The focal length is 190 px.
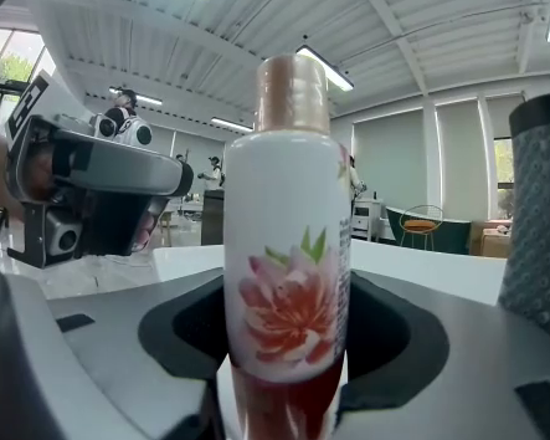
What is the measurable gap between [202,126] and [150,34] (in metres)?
2.990

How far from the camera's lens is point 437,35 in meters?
1.137

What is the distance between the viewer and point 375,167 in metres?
3.415

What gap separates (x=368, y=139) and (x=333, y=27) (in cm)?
238.8

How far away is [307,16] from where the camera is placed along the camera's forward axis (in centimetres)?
144.2

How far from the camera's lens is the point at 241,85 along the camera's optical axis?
122.63 inches

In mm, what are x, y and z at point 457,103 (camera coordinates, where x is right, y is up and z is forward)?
(3343, 1977, 2075)

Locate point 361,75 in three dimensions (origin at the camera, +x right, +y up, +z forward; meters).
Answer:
(1.485, 2.453, 2.413)

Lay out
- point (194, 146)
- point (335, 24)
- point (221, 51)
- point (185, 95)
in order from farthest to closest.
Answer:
point (194, 146), point (185, 95), point (221, 51), point (335, 24)

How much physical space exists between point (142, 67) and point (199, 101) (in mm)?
1462

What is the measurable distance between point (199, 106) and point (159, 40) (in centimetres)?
191.5

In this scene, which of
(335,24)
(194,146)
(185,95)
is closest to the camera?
(335,24)

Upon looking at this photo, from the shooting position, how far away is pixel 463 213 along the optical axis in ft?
7.812

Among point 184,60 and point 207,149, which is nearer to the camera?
point 184,60

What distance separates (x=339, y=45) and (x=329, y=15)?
547mm

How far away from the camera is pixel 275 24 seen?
1.611 meters

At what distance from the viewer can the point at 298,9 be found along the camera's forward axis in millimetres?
1343

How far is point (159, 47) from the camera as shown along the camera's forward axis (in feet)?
6.610

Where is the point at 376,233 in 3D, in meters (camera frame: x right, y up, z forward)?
(1.982, -0.310, 3.411)

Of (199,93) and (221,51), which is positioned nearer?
(221,51)

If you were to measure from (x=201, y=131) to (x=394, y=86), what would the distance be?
4832 mm

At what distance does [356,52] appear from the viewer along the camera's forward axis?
1912 mm
